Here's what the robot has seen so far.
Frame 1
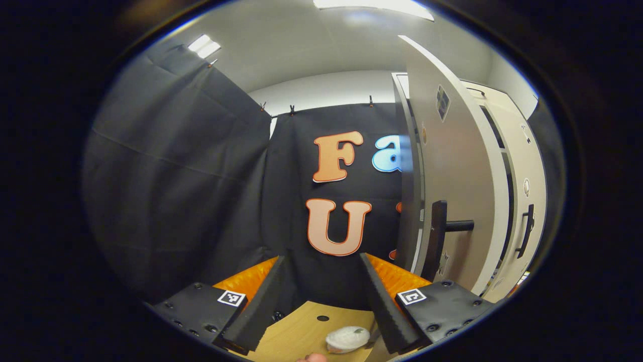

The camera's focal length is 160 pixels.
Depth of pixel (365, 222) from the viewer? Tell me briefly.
The camera is separated from pixel (365, 222) by 72.6 centimetres.

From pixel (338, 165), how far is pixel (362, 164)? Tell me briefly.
As the crow flies, pixel (338, 165) to pixel (362, 164) is 12.7 centimetres.

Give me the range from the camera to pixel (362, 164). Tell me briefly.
The distance from the camera to pixel (362, 164) is 77.4 centimetres.

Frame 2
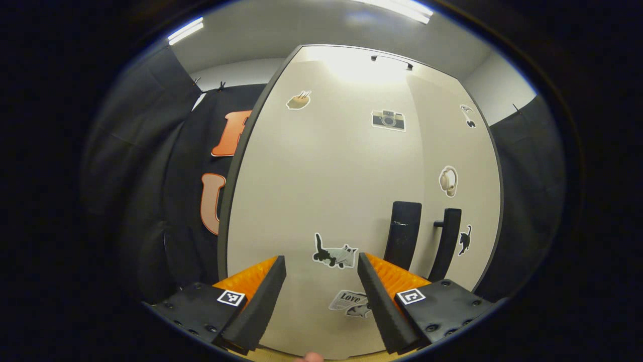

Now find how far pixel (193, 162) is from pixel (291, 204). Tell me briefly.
The distance from pixel (291, 204) to pixel (193, 162) is 78.8 centimetres.

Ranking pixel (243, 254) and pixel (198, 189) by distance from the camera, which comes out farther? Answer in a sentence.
Between pixel (243, 254) and pixel (198, 189), the object deeper in the scene is pixel (198, 189).

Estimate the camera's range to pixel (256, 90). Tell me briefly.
The picture puts pixel (256, 90) at a depth of 75.3 centimetres.

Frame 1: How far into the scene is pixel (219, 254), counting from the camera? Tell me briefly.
The distance between the lens and pixel (219, 254) is 54.1 centimetres.

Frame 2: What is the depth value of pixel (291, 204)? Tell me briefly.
By my estimate, pixel (291, 204) is 20.5 centimetres from the camera.

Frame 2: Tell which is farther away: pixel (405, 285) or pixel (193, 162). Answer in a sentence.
Comparing pixel (405, 285) with pixel (193, 162), the object at greater depth is pixel (193, 162).

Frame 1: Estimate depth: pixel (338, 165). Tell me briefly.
Pixel (338, 165) sits 81.9 centimetres from the camera.

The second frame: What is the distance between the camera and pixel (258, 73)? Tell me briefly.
The distance between the lens and pixel (258, 73) is 78.3 centimetres.

